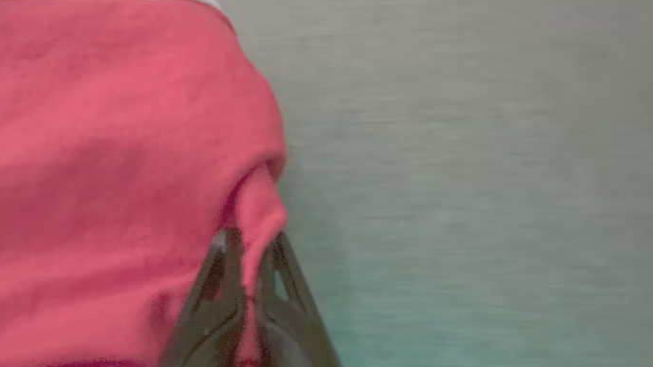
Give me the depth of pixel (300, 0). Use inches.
Looks like 7.9 inches.
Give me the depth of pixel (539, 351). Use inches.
Looks like 4.8 inches.
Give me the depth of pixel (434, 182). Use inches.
Looks like 5.9 inches.
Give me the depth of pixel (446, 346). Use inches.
Looks like 4.8 inches.
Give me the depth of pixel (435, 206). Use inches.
Looks like 5.7 inches.
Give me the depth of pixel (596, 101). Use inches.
Looks like 6.7 inches.
